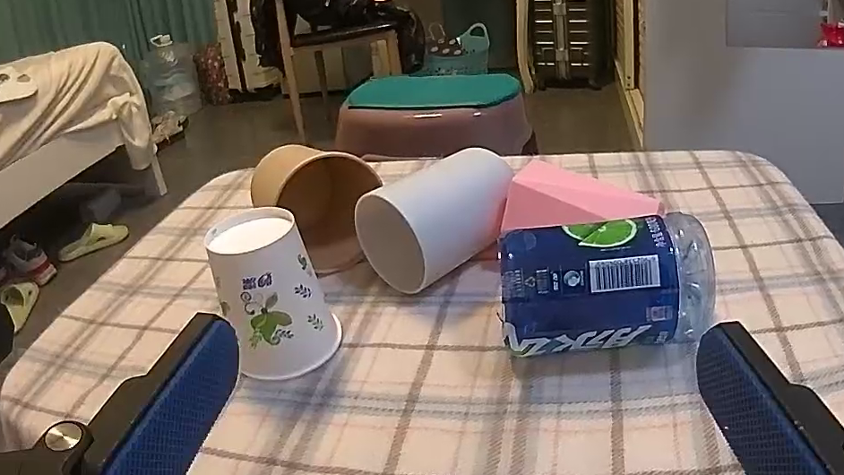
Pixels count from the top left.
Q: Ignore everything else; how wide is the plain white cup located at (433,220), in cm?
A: 6.5 cm
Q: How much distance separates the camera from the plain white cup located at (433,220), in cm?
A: 33.3 cm
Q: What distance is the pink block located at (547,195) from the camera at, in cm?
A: 34.6 cm
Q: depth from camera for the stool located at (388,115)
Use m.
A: 0.886 m
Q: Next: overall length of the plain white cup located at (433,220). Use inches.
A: 4.1 in
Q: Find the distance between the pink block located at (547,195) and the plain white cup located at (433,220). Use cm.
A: 7.4 cm
